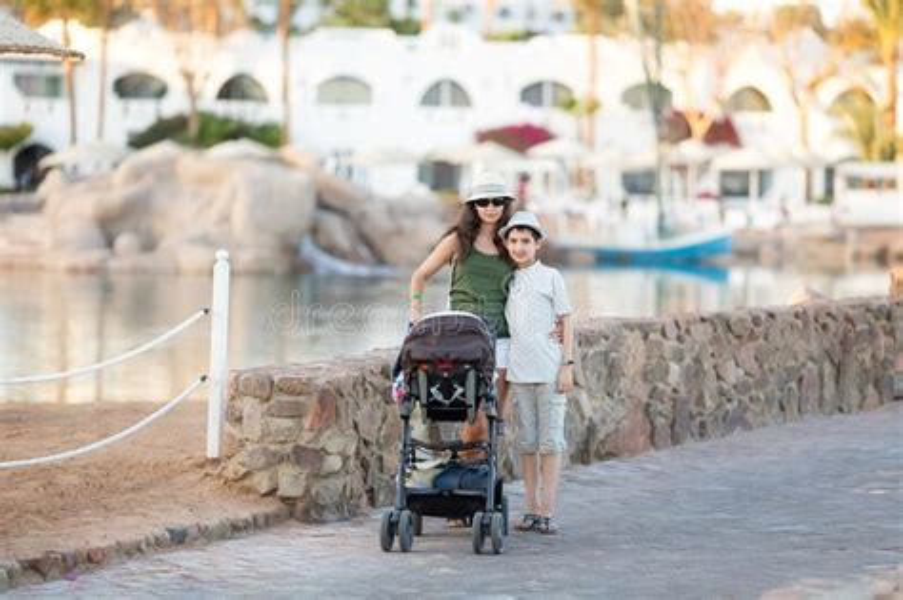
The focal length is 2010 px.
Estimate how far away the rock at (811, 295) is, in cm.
1832.0
